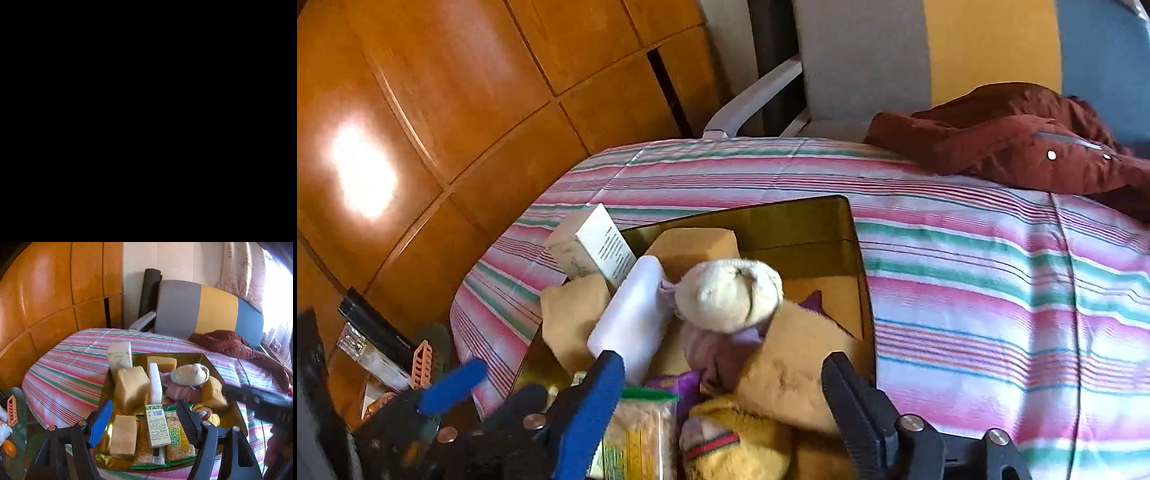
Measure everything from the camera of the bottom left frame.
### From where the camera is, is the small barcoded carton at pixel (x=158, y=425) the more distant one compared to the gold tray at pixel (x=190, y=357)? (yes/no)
No.

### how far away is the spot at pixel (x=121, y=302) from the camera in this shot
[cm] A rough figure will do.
117 centimeters.

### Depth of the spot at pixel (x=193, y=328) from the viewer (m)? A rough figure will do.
0.87 meters.

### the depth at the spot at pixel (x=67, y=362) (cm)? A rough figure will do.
36 centimeters.

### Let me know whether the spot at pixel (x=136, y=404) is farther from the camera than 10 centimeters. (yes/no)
Yes.

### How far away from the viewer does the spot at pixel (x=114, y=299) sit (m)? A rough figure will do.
1.04 meters.

